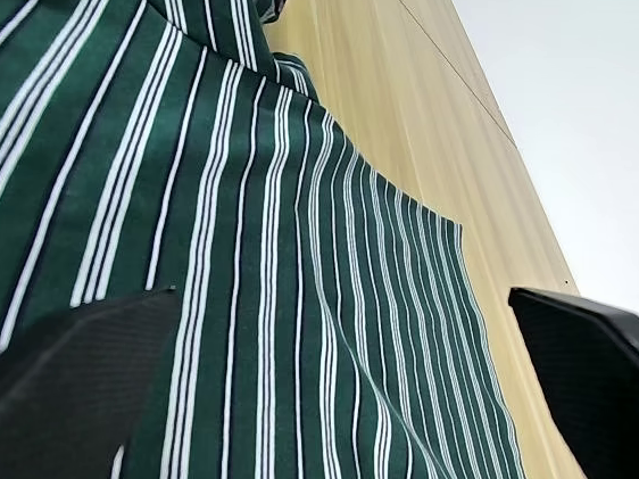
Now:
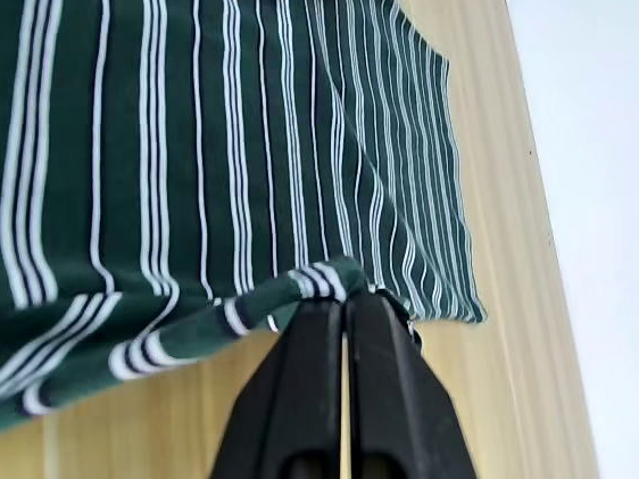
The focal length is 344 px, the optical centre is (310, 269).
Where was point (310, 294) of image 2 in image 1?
moved
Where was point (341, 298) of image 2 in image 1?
moved
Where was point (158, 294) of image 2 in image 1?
out of view
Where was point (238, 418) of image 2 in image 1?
on the gripper
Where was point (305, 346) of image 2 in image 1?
on the gripper
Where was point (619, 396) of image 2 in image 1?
out of view
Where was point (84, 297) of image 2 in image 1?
out of view
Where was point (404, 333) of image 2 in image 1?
on the gripper
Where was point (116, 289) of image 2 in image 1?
out of view
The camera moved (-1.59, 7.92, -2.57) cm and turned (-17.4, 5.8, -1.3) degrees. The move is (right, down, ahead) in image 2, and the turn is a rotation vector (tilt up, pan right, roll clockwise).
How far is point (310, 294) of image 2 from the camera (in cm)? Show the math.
In image 1: it moved, so can't triangulate
Depth by eye: about 8.6 cm
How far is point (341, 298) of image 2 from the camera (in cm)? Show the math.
In image 1: it moved, so can't triangulate
Depth by eye: about 8.6 cm
